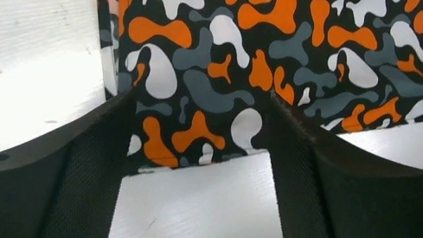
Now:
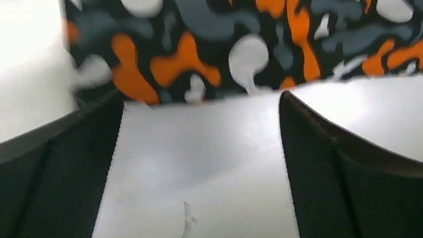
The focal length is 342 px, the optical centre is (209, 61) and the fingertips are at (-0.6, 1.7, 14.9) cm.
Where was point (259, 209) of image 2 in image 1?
out of view
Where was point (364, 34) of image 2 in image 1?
[338, 100]
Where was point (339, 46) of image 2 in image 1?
[318, 111]
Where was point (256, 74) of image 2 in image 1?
[253, 138]
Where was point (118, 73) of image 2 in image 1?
[146, 145]
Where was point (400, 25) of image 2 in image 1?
[368, 90]
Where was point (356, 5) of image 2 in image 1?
[332, 75]
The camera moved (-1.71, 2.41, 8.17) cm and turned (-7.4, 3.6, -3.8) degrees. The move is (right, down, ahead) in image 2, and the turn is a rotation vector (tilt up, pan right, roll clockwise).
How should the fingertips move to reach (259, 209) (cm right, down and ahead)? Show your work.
Match in image 1: out of view, so can't triangulate
Estimated depth ≈ 27.8 cm
Right of the camera = (x − centre x) × depth ÷ focal length = (259 − 209) × 27.8 ÷ 342 = 4.1 cm
Down from the camera = (y − centre y) × depth ÷ focal length = (209 − 61) × 27.8 ÷ 342 = 12.0 cm
From the fingertips = (right, down, depth) − fingertips = (4.1, 12.0, 27.8) − (-0.6, 1.7, 14.9) = (4.7, 10.3, 12.9) cm
Would closing now pinch that exact spot? no
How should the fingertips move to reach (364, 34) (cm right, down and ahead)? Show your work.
Match in image 1: (338, 100)
Lens distortion: small
Corrected for the turn = (338, 100) rotated by (7.4, -3.6, 3.8) degrees = (312, 63)
Parallax in x = 312 − 364 = -52 px
Pixels from centre = 312 − 209 = 103 px
Depth = (focal length × move right − pixels from centre × move ahead) ÷ parallax = (342 × (-1.71) − 103 × 8.17) ÷ (-52) = (-584.82 − 841.51) ÷ (-52) = -1426.33 ÷ (-52) = 27.4 cm
Right of the camera = (x − centre x) × depth ÷ focal length = (364 − 209) × 27.4 ÷ 342 = 12.4 cm
Down from the camera = (y − centre y) × depth ÷ focal length = (34 − 61) × 27.4 ÷ 342 = -2.2 cm
From the fingertips = (right, down, depth) − fingertips = (12.4, -2.2, 27.4) − (-0.6, 1.7, 14.9) = (13.0, -3.9, 12.5) cm
Would closing now pinch that exact spot? no
